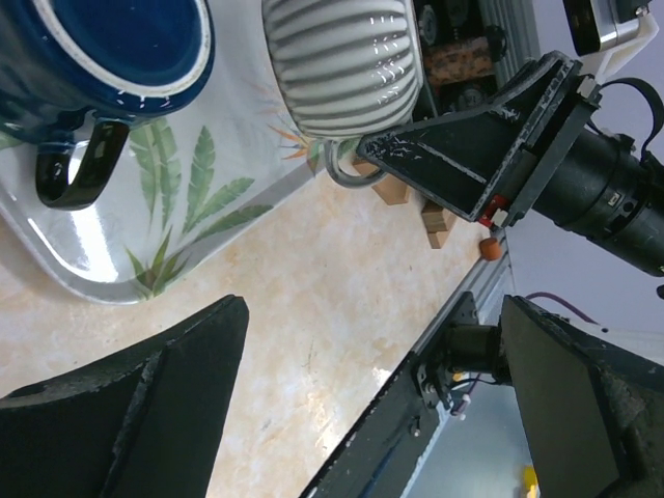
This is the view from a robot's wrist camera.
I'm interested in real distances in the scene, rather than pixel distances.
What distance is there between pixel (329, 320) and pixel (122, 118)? roughly 10.5 inches
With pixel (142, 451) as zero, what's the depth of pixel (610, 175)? Depth difference is 6.0 inches.
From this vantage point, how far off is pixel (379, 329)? It's about 18.8 inches away.
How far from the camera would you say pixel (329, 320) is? It's about 16.3 inches away.
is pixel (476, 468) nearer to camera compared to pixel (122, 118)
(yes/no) no
